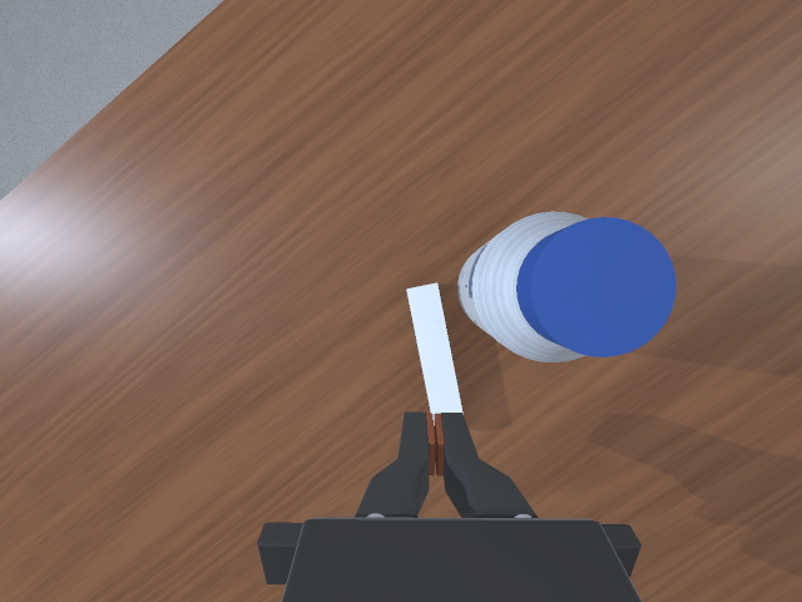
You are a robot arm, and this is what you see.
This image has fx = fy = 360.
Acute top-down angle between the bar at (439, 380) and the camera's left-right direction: 79 deg
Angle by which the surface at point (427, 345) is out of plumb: 90 deg
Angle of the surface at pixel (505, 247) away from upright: 26 deg
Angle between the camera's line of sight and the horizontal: 85 deg
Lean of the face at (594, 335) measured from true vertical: 90 deg
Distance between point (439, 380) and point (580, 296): 10.0 cm
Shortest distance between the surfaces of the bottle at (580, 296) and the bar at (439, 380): 0.9 cm
